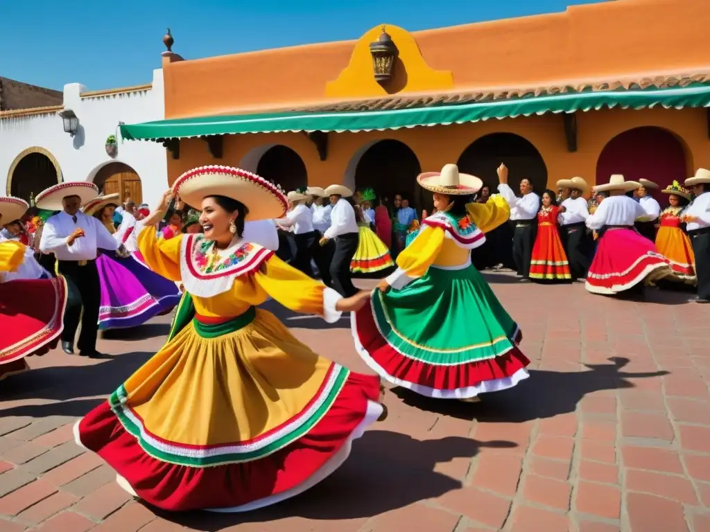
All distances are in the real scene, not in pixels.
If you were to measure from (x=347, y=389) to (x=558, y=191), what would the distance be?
8.91 metres

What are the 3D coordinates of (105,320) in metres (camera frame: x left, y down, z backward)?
(2.65, 0.58, -6.30)

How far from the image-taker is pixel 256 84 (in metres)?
14.0

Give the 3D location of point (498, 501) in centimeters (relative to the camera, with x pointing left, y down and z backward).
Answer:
(-68, 111, -281)

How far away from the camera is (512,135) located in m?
12.3

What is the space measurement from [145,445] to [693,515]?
2.48 metres

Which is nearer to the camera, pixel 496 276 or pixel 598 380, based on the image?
pixel 598 380

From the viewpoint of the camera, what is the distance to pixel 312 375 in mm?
2797

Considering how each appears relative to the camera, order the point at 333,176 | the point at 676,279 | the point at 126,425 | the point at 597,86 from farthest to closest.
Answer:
1. the point at 333,176
2. the point at 597,86
3. the point at 676,279
4. the point at 126,425

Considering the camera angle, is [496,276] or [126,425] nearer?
[126,425]

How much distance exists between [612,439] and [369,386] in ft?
5.44

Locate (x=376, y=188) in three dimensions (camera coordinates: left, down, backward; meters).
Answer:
(-0.52, -1.83, -14.09)

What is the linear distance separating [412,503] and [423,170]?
9.82m

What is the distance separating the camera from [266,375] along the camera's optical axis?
110 inches

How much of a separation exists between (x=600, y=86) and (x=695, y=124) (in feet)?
5.51

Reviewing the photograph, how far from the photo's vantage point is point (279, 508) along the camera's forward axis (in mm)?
2734

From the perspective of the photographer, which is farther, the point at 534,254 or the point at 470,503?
the point at 534,254

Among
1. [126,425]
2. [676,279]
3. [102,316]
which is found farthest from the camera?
[676,279]

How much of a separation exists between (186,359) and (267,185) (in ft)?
3.03

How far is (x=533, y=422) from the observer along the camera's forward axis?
12.4ft

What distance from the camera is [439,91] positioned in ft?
39.8

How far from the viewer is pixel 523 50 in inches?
452

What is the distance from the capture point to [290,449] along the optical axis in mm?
2656
